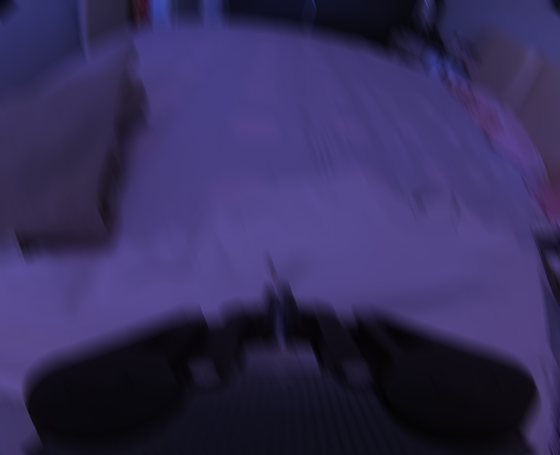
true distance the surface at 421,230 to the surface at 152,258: 31 cm
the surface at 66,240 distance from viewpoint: 19 cm
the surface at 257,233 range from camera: 24 cm
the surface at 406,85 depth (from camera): 72 cm
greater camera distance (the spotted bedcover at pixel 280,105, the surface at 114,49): the surface at 114,49
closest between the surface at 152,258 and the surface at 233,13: the surface at 152,258
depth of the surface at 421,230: 30 cm
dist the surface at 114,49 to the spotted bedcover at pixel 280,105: 69 cm
